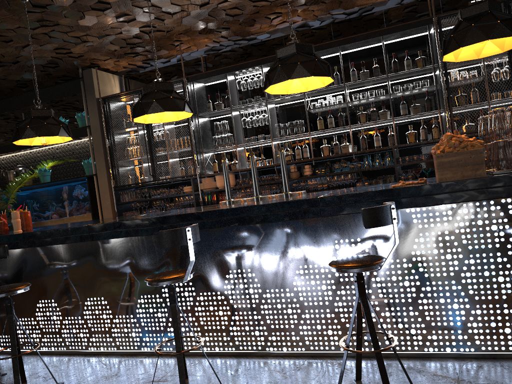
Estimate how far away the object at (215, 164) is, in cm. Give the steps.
Endpoints: (215, 158), (216, 172)
Physical size ~ 23.2 cm
Size in the image = sqrt((216 - 215)**2 + (172 - 158)**2) = 14 px
Focal length ~ 440 px
Depth = focal length * physical size / size in the image = 440 * 23.2 / 14 = 729.1 cm
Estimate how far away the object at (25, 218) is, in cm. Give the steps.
Endpoints: (24, 208), (27, 232)
Physical size ~ 24.5 cm
Size in the image = sqrt((27 - 24)**2 + (232 - 208)**2) = 24 px
Depth = focal length * physical size / size in the image = 440 * 24.5 / 24 = 449.2 cm
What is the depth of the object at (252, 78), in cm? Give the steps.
Endpoints: (252, 68), (252, 88)
Physical size ~ 28.9 cm
Size in the image = 88 - 68 = 20 px
Depth = focal length * physical size / size in the image = 440 * 28.9 / 20 = 635.8 cm
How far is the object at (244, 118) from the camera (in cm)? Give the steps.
Endpoints: (243, 111), (244, 127)
Physical size ~ 24.5 cm
Size in the image = sqrt((244 - 243)**2 + (127 - 111)**2) = 16 px
Depth = focal length * physical size / size in the image = 440 * 24.5 / 16 = 673.8 cm
